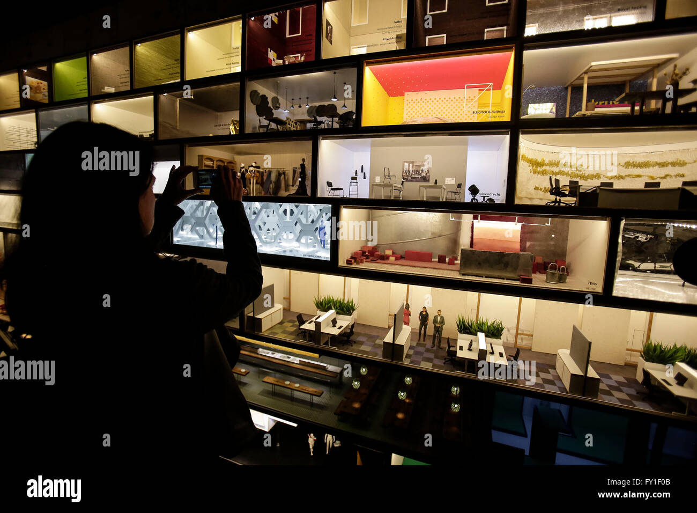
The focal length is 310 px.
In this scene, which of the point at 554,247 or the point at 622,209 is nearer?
the point at 622,209

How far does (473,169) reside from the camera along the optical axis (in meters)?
2.43

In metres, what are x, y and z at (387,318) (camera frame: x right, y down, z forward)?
(0.35, 0.56, 2.85)

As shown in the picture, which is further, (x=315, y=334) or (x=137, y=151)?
(x=315, y=334)

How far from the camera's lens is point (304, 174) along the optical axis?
8.43ft

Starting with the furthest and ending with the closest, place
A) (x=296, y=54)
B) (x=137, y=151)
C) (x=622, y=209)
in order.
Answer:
(x=296, y=54) > (x=622, y=209) > (x=137, y=151)

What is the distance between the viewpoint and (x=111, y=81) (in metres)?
3.31

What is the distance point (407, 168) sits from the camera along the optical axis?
2.53 m

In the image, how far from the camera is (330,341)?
8.26 feet

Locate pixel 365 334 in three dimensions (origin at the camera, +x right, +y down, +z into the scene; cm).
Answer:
(15, 68, 274)

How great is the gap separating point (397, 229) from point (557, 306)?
1.39 meters

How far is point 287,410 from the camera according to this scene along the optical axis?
2.75 m

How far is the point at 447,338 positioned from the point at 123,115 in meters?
4.05

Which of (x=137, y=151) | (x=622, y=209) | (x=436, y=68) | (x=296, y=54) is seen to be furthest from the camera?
(x=296, y=54)

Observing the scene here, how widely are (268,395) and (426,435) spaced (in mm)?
1442

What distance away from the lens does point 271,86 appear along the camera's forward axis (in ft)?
8.79

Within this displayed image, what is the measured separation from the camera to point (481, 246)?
7.47 ft

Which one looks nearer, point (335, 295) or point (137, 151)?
point (137, 151)

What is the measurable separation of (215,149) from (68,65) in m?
2.20

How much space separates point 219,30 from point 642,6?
3.01 m

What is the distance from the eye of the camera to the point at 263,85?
2.65 metres

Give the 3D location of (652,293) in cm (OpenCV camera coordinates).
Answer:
(171, 21, 176)

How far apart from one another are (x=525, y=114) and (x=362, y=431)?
2.73 m
